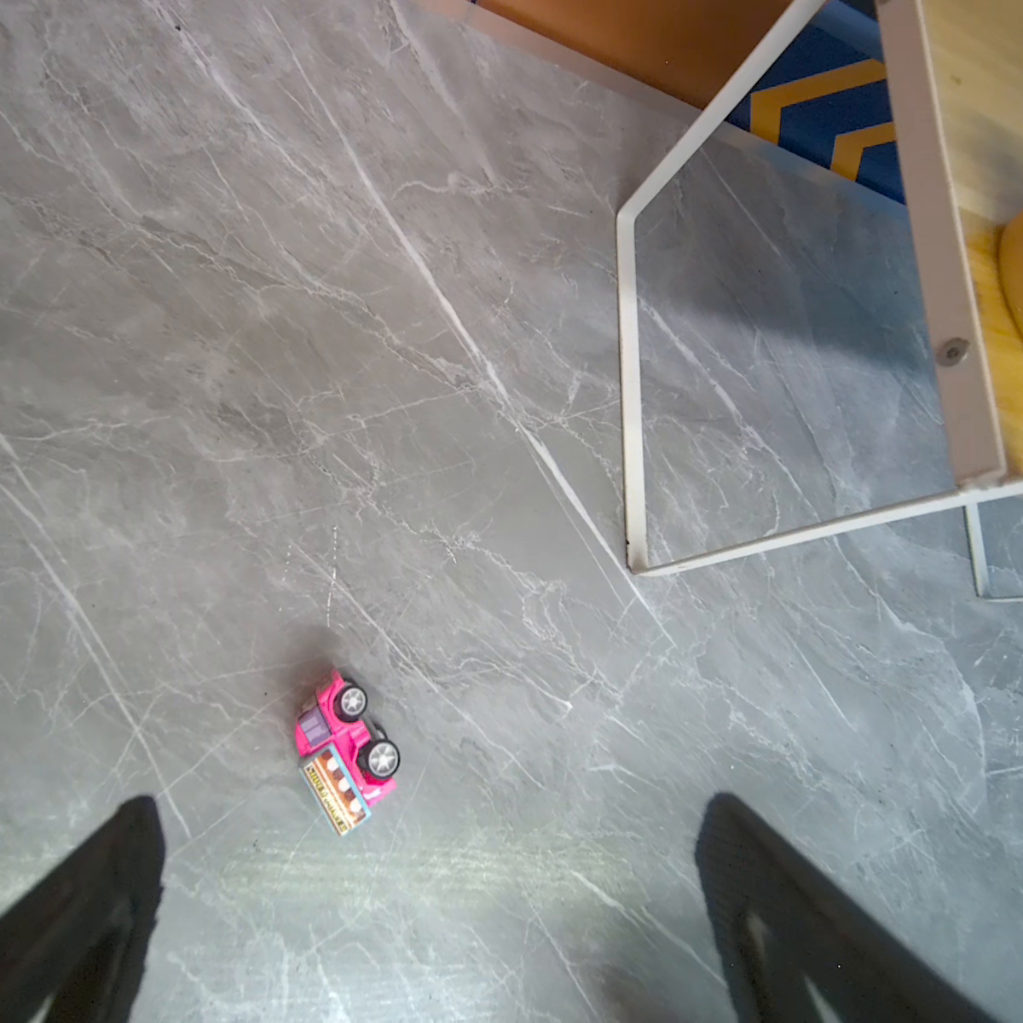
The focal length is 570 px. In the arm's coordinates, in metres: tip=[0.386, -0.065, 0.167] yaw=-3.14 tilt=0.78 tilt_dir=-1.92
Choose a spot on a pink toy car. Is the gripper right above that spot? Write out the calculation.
Pink toy car: pixel (346, 753)
Spot straight below the gripper: (316, 737)
Gap right in the image ~ 0.011 m
Gap up in the image ~ -0.006 m
Image right, in the arm's axes = (cos(yaw), sin(yaw)) = (cos(-3.14), sin(-3.14)) = (-1.000, -0.002)
Image up, in the arm's axes = (-sin(yaw), cos(yaw)) = (0.002, -1.000)
Move = gap right * image right + gap up * image up = 0.011 * (-1.000, -0.002) + (-0.006) * (0.002, -1.000) = (-0.011, 0.006) m
Target = tip + move = (0.386, -0.065) + (-0.011, 0.006) = (0.375, -0.059) m
Distance to move = sqrt((-0.011)**2 + 0.006**2) = 0.013 m
Lined up (within 0.02 m)? 0.013 < 0.02, so yes
